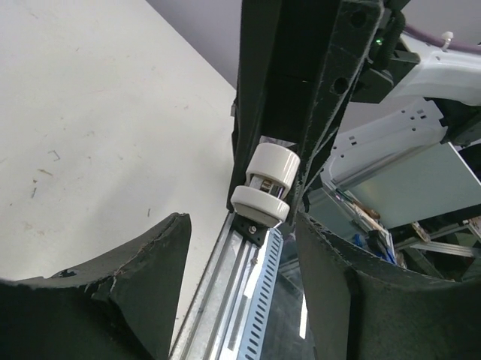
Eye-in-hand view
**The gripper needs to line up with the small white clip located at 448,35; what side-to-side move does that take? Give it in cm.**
About 21.9 cm to the right.

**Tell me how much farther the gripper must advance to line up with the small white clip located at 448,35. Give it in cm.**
About 24.3 cm.

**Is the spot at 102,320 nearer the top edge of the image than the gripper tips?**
No.

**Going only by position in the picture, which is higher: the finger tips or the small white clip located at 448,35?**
The small white clip located at 448,35 is higher in the picture.

